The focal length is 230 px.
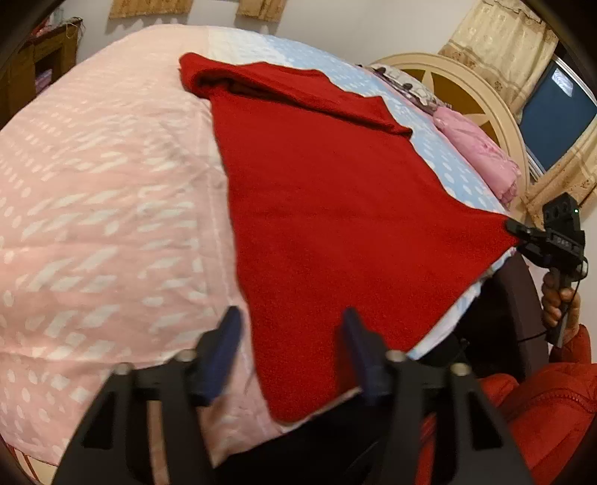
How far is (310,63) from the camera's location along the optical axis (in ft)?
1.864

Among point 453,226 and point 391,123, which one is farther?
point 391,123

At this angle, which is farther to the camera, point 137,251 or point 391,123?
point 391,123

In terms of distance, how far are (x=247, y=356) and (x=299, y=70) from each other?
1.815ft

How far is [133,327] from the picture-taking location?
0.092 m

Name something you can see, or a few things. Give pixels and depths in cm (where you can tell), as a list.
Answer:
- red knitted garment (321, 209): 17.3 cm
- pink patterned cover (93, 224)
- headboard (466, 85)
- pink pillow (481, 153)

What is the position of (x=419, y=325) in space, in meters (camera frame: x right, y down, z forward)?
(0.092, 0.051, 0.139)

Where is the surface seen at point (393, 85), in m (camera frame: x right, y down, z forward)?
(0.701, -1.165, 1.140)

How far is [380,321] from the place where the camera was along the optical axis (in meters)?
0.135

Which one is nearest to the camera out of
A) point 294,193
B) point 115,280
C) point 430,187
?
point 115,280

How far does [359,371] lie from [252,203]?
12.6 centimetres

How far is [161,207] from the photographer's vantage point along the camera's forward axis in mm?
129

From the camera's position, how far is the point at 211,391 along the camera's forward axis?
2.49 inches

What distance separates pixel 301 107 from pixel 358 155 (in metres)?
0.110

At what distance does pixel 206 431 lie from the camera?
0.269 ft

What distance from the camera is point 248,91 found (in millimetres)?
237

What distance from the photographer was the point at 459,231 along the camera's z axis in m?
0.216

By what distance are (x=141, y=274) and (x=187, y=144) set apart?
0.119 meters
